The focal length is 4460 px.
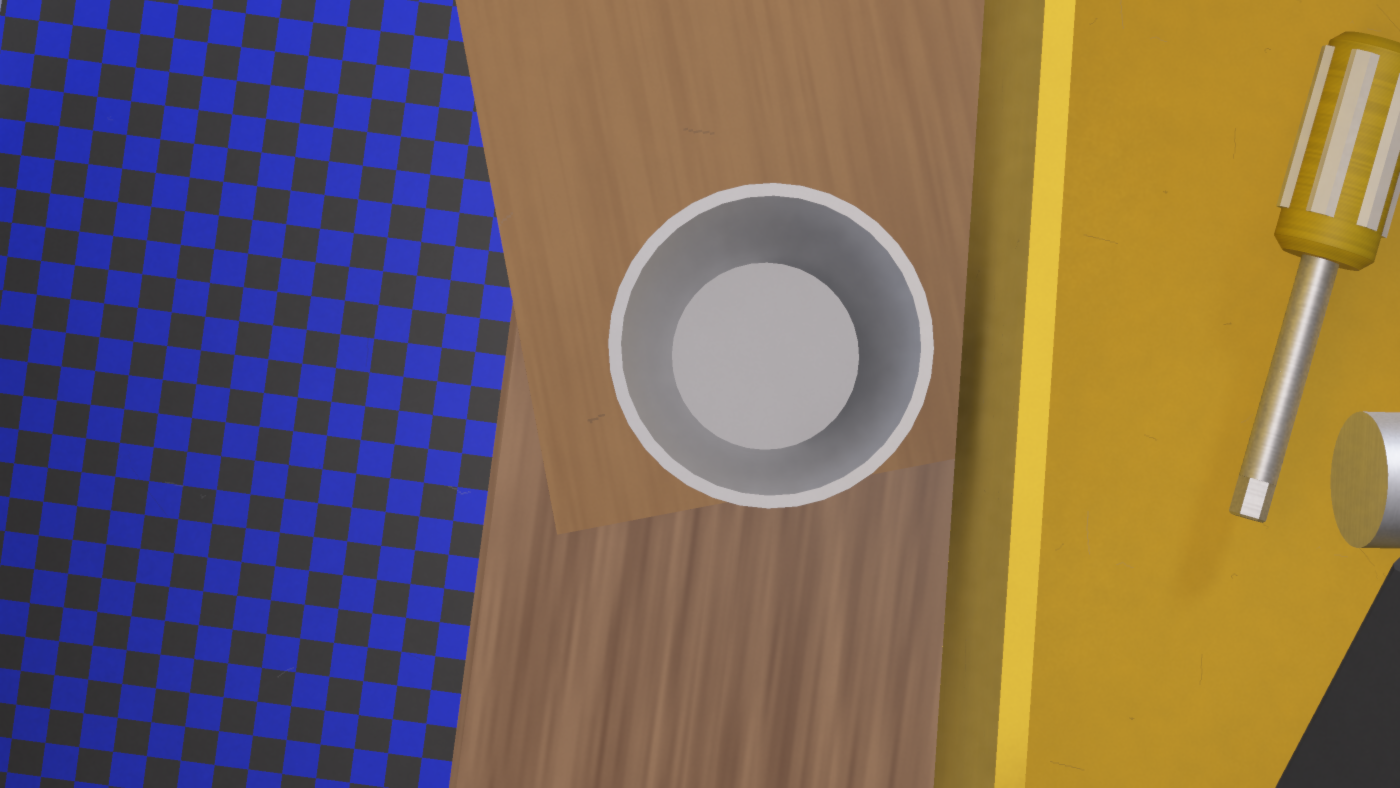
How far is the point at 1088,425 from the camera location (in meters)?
1.146

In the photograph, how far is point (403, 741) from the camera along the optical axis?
1922mm

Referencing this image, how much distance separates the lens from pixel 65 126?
1.927m

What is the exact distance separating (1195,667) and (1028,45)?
23.2 cm

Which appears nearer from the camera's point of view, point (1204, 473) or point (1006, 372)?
point (1006, 372)

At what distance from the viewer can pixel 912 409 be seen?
105.8cm

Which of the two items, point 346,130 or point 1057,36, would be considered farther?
point 346,130

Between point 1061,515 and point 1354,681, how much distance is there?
25.6 cm

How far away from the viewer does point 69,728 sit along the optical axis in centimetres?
192.2

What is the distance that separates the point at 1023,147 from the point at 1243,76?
19.5 centimetres

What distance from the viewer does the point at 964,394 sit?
112.5 cm

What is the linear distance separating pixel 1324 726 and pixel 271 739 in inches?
42.34

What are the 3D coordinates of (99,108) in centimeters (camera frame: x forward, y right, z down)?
(192.7, -25.9, -12.3)

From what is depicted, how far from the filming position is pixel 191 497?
6.312ft

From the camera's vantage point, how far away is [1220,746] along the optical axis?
1.144 meters

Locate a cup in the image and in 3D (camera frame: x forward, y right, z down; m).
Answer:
(771, 345), at (1.145, 0.018, -0.012)

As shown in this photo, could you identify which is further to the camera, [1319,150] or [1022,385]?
[1319,150]

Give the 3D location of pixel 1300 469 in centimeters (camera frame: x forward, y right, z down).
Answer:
(114.6, 15.4, 1.9)
